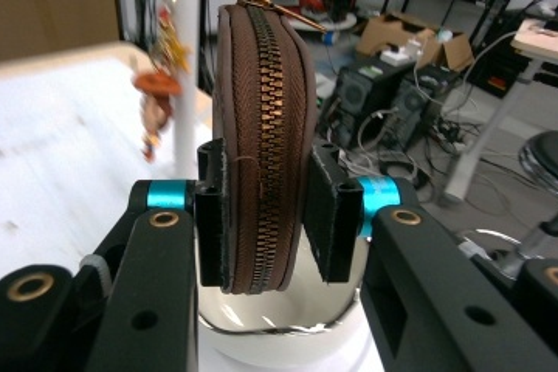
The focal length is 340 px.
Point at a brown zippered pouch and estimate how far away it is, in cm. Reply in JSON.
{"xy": [264, 92], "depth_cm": 9.5}
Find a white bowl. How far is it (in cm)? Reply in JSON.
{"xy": [276, 329], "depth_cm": 16.3}
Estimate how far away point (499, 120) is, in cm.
137.1
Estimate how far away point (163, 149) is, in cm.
40.5
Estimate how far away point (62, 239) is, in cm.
29.7
